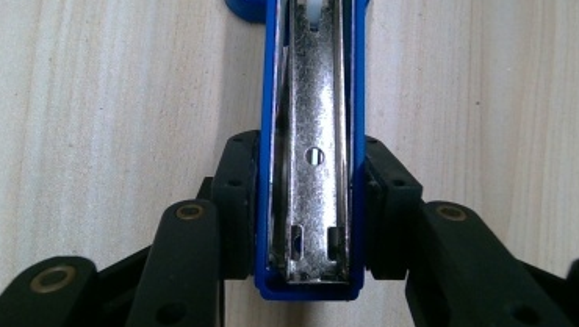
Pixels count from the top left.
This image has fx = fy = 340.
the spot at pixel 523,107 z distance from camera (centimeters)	13
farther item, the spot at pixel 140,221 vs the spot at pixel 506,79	spot at pixel 506,79
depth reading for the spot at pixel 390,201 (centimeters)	7
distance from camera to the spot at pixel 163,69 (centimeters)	11
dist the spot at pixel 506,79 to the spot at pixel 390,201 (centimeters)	9
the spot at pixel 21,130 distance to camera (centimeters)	10
